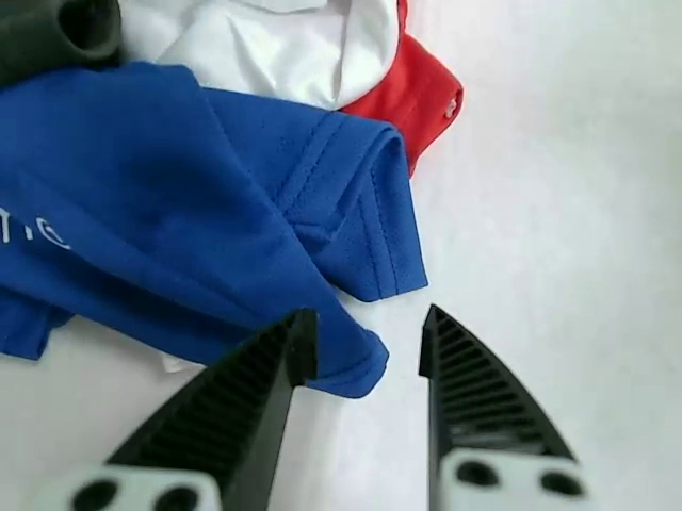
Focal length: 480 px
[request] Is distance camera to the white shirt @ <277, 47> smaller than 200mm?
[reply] Yep.
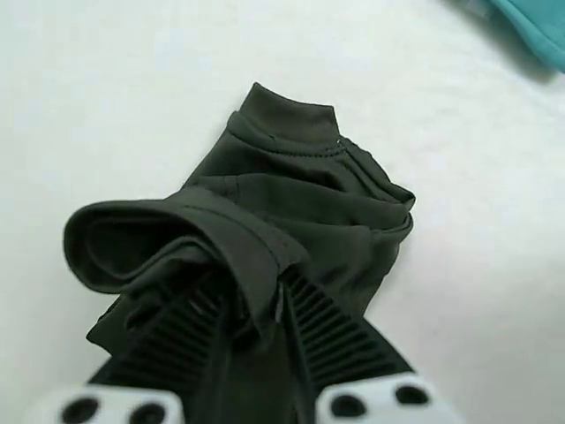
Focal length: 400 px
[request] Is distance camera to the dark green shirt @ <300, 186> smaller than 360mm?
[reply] Yep.
